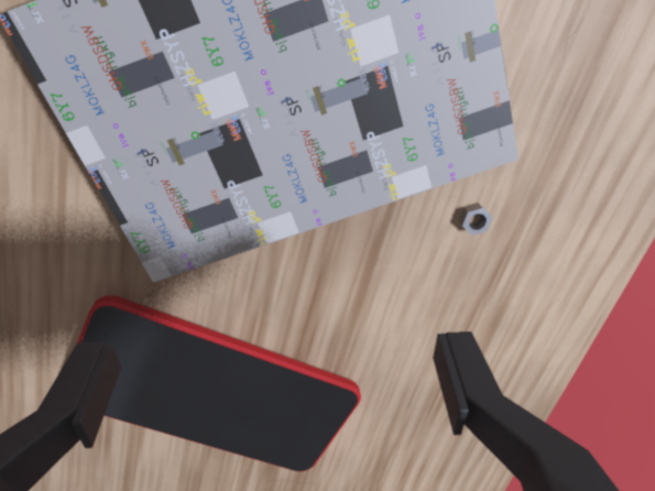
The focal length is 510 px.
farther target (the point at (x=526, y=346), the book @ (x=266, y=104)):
The point at (x=526, y=346).
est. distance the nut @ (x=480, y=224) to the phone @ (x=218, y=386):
6.3 in.
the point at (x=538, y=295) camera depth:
10.8 in.
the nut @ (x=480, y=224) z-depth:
9.7 in.
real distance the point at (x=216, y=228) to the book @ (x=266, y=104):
2.3 in.
